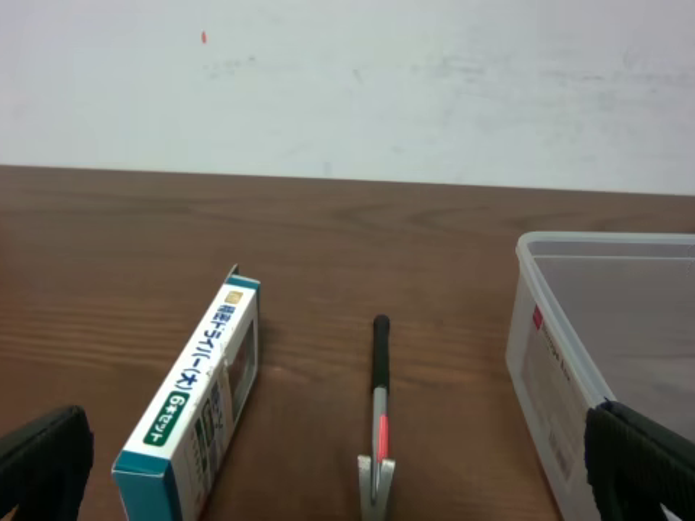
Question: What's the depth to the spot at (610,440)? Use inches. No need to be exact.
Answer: 3

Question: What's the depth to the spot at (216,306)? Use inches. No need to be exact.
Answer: 11

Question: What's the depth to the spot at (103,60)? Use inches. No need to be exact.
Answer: 22

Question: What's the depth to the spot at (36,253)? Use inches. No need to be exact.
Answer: 18

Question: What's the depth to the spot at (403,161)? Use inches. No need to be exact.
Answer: 23

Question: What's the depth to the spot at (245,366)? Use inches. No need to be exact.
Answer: 11

